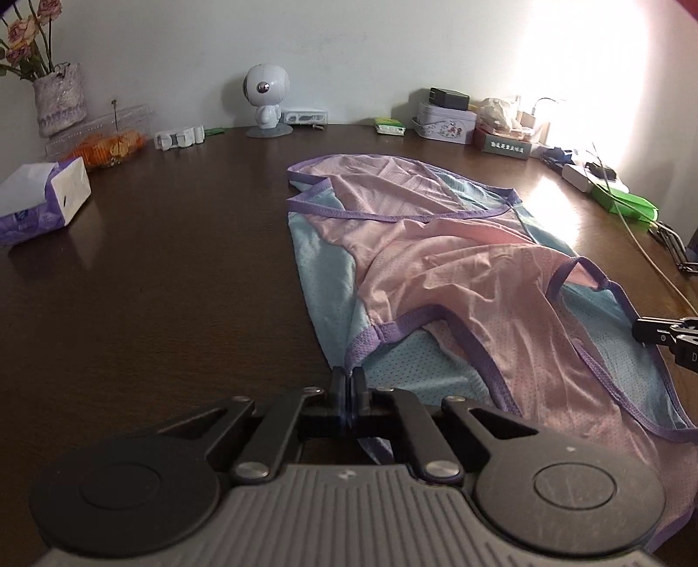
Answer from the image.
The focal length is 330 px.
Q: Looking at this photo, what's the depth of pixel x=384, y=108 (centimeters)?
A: It's 57.4 cm away.
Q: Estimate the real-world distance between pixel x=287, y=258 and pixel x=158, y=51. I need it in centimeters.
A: They're about 61.3 cm apart.
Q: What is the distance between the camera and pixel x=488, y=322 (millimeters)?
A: Roughly 188 mm from the viewpoint.
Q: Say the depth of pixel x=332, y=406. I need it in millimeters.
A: The camera is 102 mm from pixel x=332, y=406.
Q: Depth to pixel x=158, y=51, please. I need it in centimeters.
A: About 43.9 cm from the camera.
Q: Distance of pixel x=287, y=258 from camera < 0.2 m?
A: no
